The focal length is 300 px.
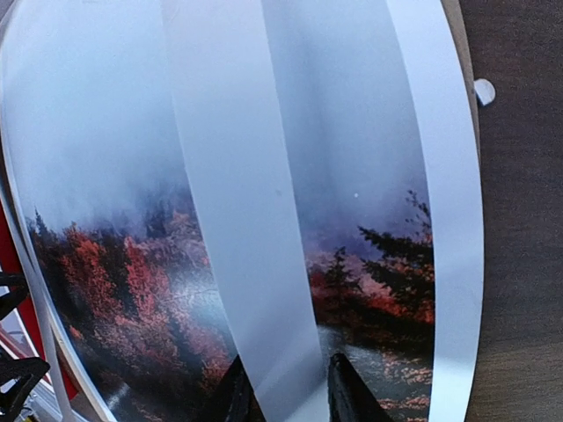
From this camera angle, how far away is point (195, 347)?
0.130m

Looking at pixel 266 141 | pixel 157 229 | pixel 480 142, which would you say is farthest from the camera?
pixel 157 229

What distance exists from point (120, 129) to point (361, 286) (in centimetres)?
11.7

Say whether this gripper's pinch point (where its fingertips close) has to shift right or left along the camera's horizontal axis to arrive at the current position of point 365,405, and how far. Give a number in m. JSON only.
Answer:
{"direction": "right", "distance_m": 0.018}

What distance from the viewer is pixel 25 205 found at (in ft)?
0.551

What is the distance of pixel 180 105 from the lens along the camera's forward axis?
4.04 inches

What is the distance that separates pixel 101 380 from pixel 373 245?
0.803 feet

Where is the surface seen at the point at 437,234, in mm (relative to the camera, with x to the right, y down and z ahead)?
(46, 8, 83)

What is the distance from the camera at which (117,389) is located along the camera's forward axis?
182 millimetres

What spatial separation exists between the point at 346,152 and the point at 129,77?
0.096m

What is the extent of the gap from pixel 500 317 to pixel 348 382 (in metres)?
0.060

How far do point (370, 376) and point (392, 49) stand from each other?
0.381 ft

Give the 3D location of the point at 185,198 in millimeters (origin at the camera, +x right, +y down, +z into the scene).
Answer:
(-39, -4, 111)

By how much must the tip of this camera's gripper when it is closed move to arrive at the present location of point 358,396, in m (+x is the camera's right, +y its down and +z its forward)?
(0.017, -0.007, -0.028)

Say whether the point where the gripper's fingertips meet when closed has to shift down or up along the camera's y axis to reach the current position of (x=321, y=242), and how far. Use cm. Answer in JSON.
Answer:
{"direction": "up", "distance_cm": 4.4}

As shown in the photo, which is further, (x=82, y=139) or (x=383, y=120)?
(x=82, y=139)

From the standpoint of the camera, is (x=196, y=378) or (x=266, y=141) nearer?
(x=266, y=141)

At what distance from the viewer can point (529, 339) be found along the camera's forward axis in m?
0.079

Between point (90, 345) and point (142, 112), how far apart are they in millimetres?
183

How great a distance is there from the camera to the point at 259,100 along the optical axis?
3.61 inches

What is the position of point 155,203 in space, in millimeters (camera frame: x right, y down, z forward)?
(-55, -2, 117)

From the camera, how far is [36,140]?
14.5 centimetres

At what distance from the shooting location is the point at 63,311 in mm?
181

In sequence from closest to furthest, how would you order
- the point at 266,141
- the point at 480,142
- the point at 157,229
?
the point at 480,142 → the point at 266,141 → the point at 157,229

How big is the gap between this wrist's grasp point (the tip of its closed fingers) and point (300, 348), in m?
0.014

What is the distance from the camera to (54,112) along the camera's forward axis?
0.133 meters

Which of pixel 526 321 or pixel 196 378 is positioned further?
pixel 196 378
